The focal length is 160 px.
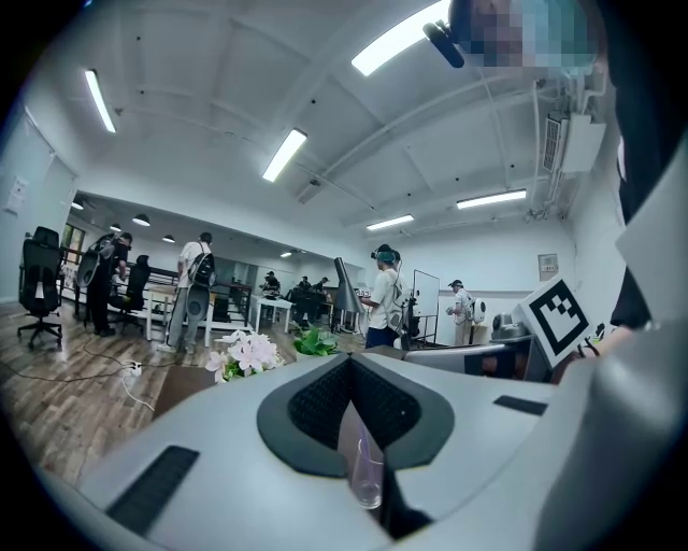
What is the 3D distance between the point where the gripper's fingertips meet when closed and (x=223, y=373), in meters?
0.366

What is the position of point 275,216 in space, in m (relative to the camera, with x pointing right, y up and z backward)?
(-1.625, 1.330, -3.458)

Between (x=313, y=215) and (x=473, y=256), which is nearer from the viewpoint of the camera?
(x=473, y=256)

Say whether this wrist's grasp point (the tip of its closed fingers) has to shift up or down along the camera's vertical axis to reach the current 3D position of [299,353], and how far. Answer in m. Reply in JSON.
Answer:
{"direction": "down", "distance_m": 0.237}

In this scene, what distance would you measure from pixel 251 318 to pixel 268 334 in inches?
35.10

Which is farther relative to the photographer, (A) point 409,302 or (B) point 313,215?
(B) point 313,215

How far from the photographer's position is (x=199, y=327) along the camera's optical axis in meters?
2.305

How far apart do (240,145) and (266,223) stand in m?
1.671

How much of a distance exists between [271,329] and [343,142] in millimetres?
4015

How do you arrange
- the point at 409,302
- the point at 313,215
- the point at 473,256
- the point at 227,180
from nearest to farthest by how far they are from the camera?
the point at 409,302 → the point at 227,180 → the point at 473,256 → the point at 313,215

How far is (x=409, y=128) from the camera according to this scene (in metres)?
1.756

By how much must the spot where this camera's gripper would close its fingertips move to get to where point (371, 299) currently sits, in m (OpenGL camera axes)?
(0.240, -0.196, -1.455)

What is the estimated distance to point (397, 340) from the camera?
4.651 feet

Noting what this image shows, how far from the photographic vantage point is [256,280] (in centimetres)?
485.5

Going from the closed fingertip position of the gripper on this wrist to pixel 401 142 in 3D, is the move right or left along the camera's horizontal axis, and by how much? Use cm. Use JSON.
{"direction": "right", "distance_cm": 80.4}

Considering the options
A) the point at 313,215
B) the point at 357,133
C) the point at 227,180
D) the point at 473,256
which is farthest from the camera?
the point at 313,215

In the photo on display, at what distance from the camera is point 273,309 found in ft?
13.623

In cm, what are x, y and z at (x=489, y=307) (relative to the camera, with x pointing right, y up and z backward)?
(312.2, -71.7, -281.6)

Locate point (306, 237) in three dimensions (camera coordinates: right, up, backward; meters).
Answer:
(-0.996, 0.943, -3.998)

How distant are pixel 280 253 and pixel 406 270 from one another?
399.2 centimetres

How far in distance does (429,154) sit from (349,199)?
2040mm

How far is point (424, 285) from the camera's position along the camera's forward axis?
3000 millimetres

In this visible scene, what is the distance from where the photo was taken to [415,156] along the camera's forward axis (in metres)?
2.241

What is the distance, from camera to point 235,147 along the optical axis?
223.4 centimetres

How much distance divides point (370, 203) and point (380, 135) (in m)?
1.951

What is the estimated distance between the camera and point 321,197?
373.5 cm
